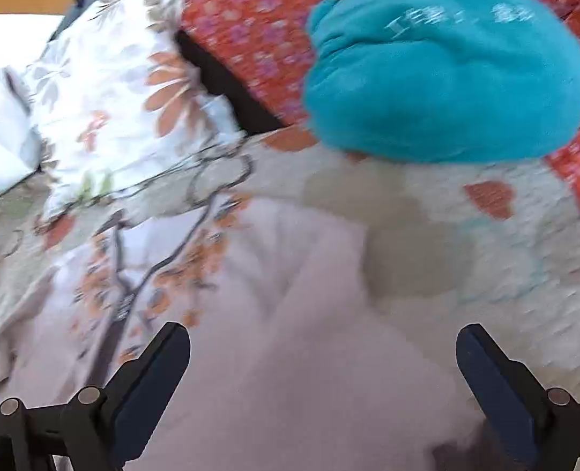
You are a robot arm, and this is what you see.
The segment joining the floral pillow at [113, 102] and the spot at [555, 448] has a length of 50 centimetres.
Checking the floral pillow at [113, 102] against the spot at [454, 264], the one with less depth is the spot at [454, 264].
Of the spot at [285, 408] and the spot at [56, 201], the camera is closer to the spot at [285, 408].
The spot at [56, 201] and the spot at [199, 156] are 25 centimetres apart.
